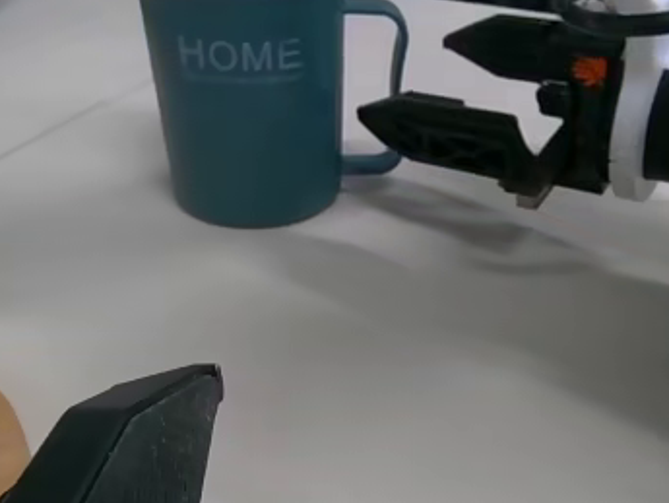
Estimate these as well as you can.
In the real scene, the spot at [668, 24] and the spot at [437, 272] are separated by 13 cm, point to point.
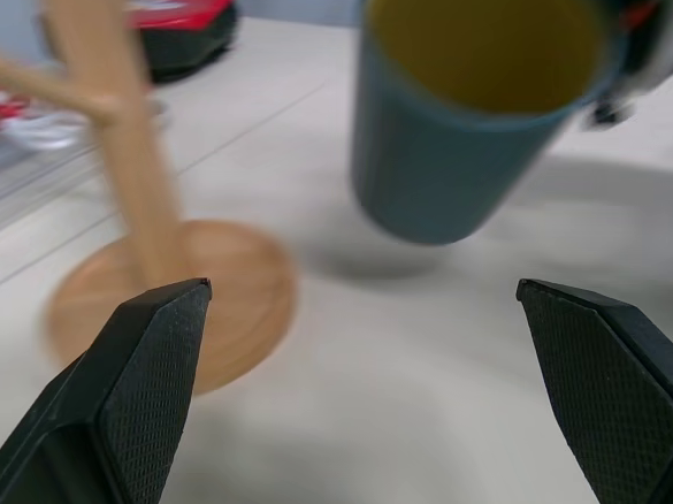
In the real scene, the spot at [177, 340] and the spot at [128, 451] are separated by 2 cm, point to point.
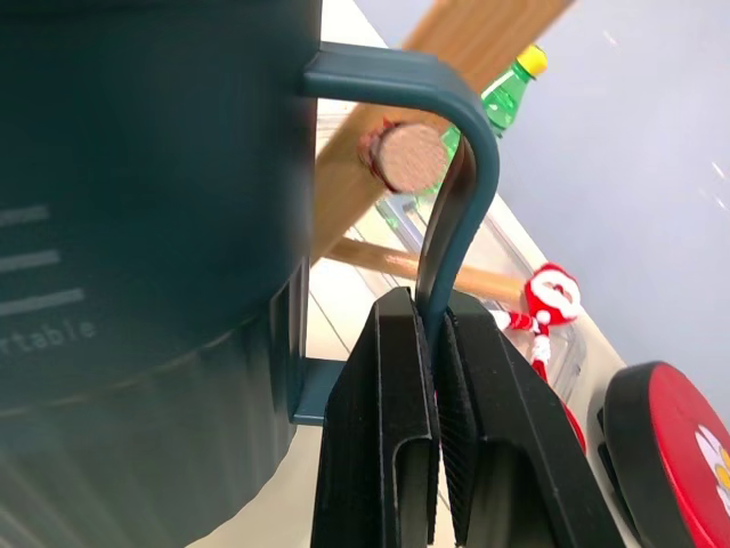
In the real scene, the spot at [476, 387] and the spot at [475, 112] are separated by 4 cm, point to point.
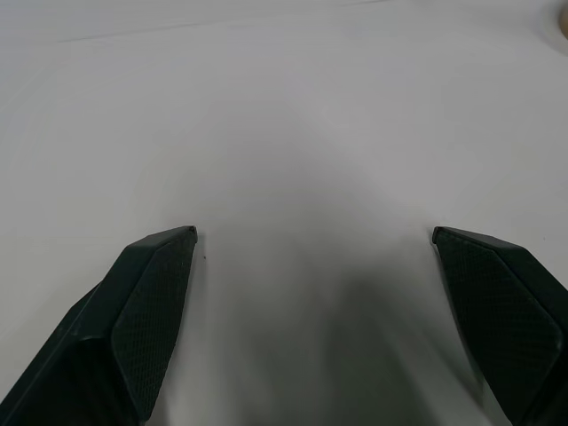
In the real scene, the spot at [374, 282] and the spot at [302, 172] are separated by 4 cm, point to point.
